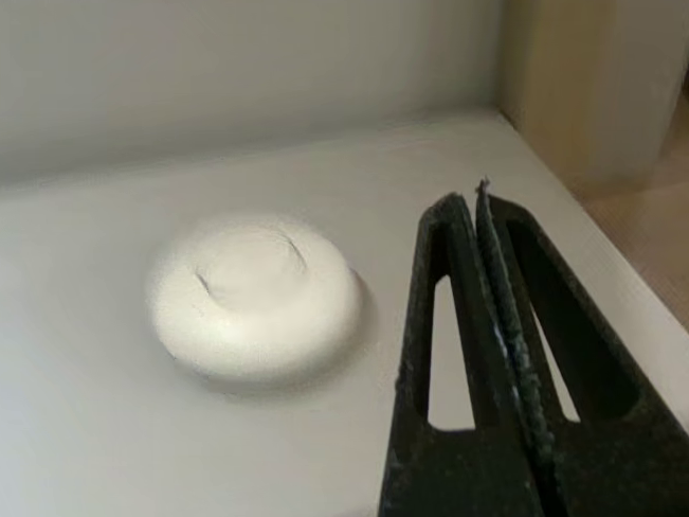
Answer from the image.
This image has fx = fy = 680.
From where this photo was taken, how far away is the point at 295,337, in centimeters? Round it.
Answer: 38 centimeters
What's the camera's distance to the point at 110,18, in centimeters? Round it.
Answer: 45 centimeters
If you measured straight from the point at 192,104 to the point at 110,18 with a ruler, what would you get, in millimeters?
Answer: 84 millimeters
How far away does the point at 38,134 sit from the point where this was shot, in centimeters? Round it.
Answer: 48 centimeters
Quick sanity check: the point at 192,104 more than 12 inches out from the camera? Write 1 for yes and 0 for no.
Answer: 1
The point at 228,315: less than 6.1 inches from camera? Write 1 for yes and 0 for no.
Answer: 0
